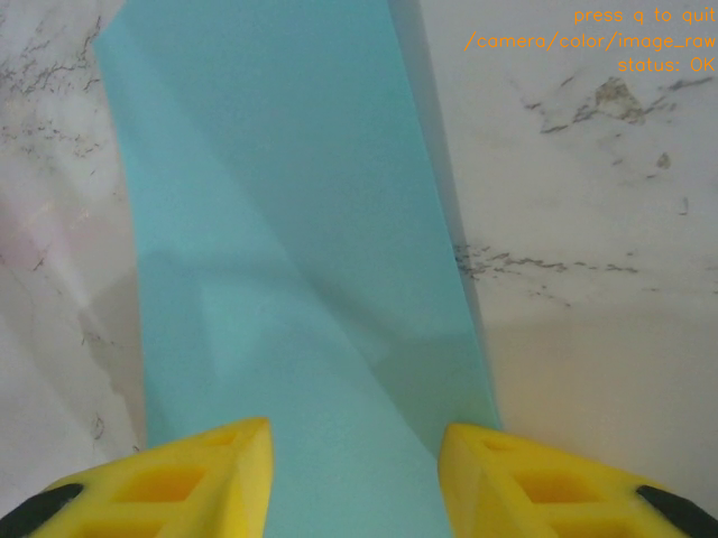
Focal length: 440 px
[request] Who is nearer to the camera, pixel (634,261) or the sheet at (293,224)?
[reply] Pixel (634,261).
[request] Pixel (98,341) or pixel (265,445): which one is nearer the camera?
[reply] Pixel (265,445).
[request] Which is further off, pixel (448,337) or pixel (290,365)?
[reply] Pixel (290,365).
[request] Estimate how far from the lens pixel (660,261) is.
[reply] 6.8cm.
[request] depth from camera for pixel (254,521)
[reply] 8.1cm.
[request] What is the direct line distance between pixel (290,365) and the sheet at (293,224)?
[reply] 3.6cm.
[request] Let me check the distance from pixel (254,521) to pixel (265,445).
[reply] 1.4cm.
